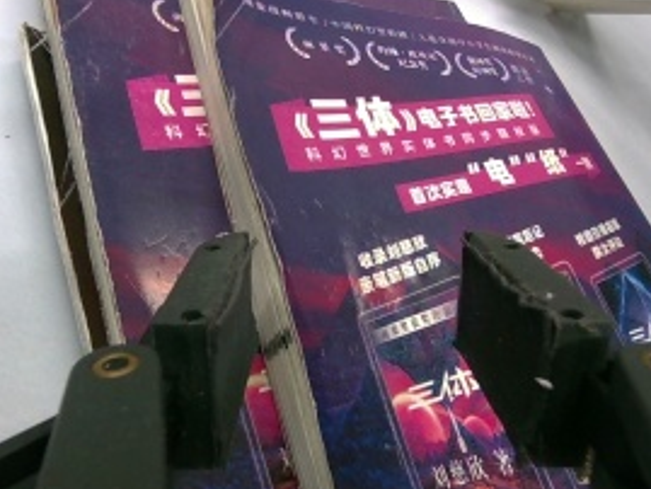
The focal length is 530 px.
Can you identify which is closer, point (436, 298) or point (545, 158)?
point (436, 298)

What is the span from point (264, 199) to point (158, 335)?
0.257ft

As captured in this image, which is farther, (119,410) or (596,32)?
(596,32)

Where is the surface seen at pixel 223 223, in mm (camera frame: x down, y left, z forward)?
(-6, 28, 146)

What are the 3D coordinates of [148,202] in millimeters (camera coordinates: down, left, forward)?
(-11, 47, 138)

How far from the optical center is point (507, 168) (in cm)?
19.9

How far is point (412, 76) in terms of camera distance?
0.201 metres

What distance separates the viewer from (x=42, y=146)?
0.456ft

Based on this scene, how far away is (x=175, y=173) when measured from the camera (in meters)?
0.145

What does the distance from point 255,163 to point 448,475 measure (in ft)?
0.315

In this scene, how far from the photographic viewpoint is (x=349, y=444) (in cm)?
12.4

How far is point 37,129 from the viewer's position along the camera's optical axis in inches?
5.59

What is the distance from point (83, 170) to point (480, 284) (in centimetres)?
10.2

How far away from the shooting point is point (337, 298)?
5.49 inches

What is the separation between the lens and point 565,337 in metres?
0.070

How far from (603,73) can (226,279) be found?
0.325 m

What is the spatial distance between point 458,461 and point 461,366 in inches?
0.99

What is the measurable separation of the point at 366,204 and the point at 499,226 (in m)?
0.053

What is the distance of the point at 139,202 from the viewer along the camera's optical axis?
0.136m

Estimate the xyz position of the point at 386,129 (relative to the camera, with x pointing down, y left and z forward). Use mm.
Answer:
(-39, -21, 180)

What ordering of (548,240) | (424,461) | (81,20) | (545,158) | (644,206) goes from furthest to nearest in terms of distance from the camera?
(644,206)
(545,158)
(548,240)
(81,20)
(424,461)

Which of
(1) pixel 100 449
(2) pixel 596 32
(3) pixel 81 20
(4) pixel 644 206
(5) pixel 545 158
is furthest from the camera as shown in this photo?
(2) pixel 596 32

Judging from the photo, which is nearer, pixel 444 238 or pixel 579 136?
pixel 444 238
